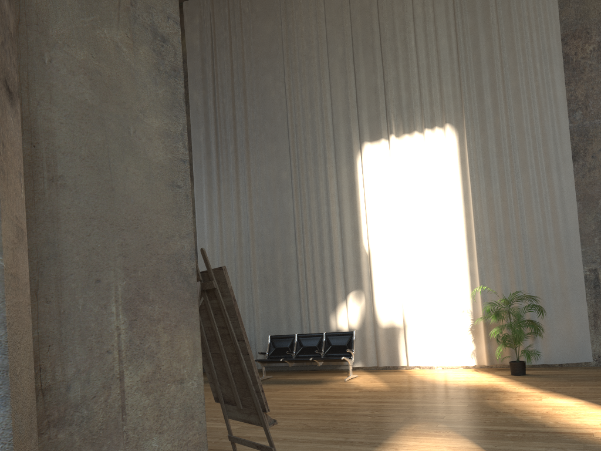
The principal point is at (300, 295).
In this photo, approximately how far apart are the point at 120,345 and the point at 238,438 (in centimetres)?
152

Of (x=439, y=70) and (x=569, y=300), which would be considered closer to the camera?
(x=569, y=300)

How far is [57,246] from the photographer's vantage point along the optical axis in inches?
83.1

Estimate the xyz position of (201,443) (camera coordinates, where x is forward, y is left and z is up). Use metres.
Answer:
(2.82, 0.54, -0.81)

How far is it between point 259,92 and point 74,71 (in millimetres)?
9530

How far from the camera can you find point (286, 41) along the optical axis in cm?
1082

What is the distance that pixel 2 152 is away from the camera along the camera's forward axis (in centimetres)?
116

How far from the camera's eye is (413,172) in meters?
9.64

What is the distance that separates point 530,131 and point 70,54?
27.3 feet

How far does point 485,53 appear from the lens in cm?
905

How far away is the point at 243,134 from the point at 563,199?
21.4 ft

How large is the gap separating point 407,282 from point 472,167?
2.33 metres

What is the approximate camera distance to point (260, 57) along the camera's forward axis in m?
11.2

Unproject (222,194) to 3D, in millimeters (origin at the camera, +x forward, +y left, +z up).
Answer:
(11550, 1741, 2265)

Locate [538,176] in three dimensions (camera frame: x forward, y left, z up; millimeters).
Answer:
(8666, -3998, 1995)

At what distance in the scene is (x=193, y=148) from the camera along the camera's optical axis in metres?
12.0

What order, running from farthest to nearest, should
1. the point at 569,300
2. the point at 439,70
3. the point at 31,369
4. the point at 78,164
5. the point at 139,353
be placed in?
the point at 439,70
the point at 569,300
the point at 139,353
the point at 78,164
the point at 31,369

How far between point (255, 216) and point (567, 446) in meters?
8.29

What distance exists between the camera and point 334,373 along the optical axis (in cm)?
1003

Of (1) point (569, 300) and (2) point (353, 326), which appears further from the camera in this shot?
(2) point (353, 326)

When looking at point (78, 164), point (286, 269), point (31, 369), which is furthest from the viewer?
point (286, 269)

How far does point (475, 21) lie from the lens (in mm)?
9109
